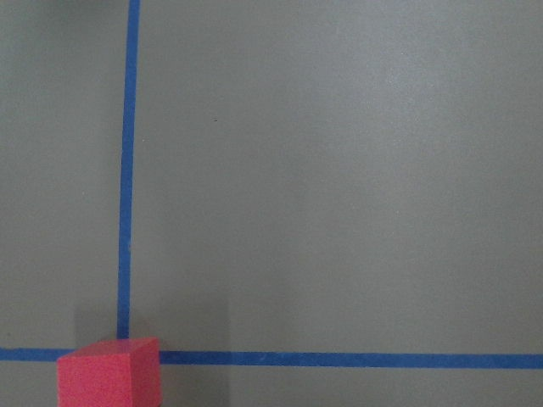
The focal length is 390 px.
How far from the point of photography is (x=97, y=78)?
33.9cm

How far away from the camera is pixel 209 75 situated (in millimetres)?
329

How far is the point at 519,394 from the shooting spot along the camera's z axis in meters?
0.274

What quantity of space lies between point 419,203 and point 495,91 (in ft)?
0.349

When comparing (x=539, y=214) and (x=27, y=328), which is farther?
(x=27, y=328)

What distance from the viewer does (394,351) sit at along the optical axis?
28.6cm

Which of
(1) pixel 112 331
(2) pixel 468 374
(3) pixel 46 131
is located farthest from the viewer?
(3) pixel 46 131

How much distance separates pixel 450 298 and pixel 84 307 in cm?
28.3

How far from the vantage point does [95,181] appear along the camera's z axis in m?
0.327

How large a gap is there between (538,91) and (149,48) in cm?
31.6

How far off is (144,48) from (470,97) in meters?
0.272

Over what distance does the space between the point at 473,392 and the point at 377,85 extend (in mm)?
239

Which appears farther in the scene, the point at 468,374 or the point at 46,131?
the point at 46,131

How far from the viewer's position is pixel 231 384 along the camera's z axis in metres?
0.295

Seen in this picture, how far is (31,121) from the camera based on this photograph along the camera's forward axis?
0.340 metres

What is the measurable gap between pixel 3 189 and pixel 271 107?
0.240 metres

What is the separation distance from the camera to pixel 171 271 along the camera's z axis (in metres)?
0.311

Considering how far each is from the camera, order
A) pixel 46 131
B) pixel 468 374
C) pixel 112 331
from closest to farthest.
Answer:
pixel 468 374 < pixel 112 331 < pixel 46 131

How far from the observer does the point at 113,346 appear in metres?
0.286

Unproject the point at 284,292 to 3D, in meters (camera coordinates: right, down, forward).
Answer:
(0.010, 0.069, 0.300)

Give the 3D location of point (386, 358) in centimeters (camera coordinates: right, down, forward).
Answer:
(8.4, 11.4, 28.6)

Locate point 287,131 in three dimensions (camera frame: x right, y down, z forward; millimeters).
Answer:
(13, -57, 316)

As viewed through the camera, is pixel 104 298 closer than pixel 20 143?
Yes
